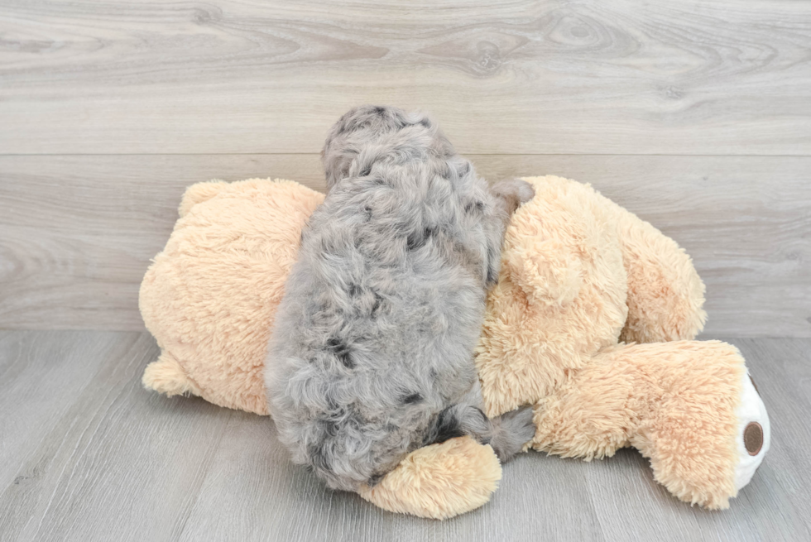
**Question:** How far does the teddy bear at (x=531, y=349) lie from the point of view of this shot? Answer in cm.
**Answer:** 79.1cm.

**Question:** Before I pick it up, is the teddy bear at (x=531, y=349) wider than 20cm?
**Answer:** Yes.

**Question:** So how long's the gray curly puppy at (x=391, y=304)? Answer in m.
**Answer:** 0.334m.

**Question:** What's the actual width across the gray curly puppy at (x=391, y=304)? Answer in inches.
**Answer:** 6.7in.

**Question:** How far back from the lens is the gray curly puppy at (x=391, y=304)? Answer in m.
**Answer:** 0.702m.

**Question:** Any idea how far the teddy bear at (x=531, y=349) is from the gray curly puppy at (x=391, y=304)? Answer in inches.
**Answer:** 6.6in.

